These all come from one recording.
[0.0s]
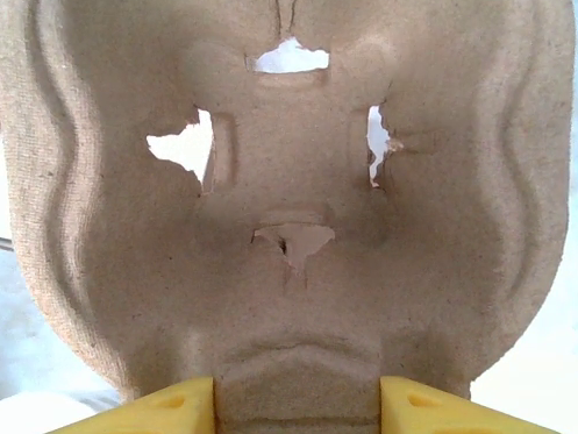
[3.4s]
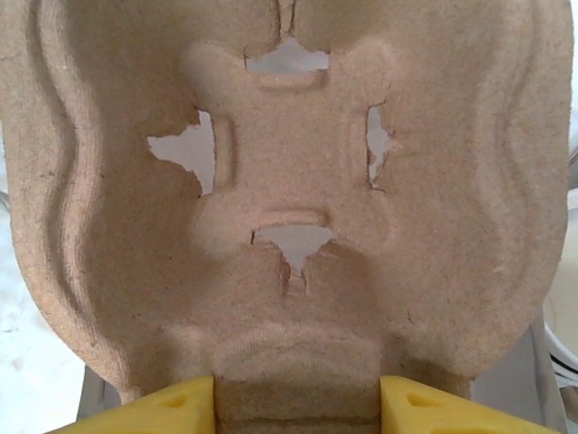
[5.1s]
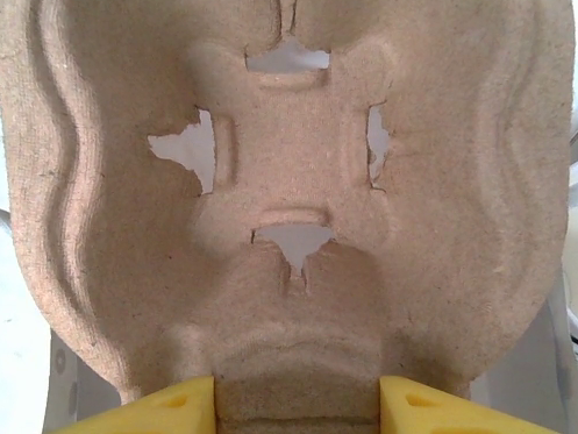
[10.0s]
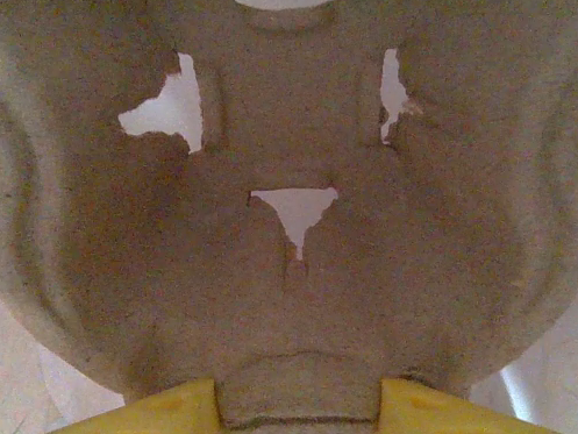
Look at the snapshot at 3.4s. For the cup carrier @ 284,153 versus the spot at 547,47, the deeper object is the cup carrier @ 284,153.
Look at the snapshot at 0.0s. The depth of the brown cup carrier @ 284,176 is 119 mm.
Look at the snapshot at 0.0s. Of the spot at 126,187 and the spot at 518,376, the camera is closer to the spot at 126,187.
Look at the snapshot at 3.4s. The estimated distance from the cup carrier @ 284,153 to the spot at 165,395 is 61 mm.
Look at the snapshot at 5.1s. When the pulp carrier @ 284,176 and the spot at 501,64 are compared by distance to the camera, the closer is the spot at 501,64.
